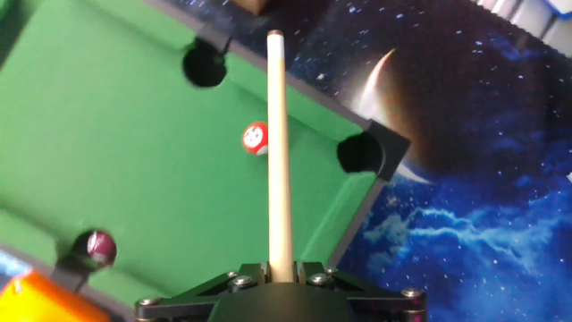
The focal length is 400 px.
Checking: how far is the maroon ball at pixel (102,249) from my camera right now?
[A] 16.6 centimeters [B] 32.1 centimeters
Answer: [B] 32.1 centimeters
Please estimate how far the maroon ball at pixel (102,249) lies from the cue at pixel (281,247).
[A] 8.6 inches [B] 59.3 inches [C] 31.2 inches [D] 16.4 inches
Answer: [A] 8.6 inches
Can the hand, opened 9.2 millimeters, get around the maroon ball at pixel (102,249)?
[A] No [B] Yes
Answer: [A] No
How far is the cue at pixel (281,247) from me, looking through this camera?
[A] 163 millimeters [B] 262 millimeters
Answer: [A] 163 millimeters
